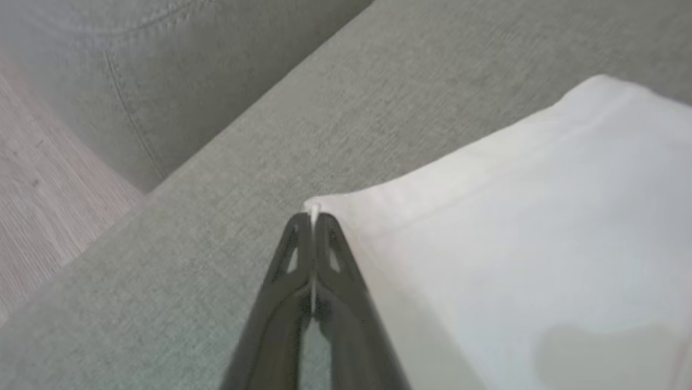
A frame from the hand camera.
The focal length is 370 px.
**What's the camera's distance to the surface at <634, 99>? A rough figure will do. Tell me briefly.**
Close to 137 mm.

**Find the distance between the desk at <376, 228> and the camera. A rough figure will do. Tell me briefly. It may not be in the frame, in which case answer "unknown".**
unknown

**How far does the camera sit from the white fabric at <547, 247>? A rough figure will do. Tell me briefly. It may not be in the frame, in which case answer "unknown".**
It's about 125 mm away.

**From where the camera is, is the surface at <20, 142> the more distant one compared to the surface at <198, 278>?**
yes

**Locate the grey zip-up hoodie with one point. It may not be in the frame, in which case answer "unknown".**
unknown

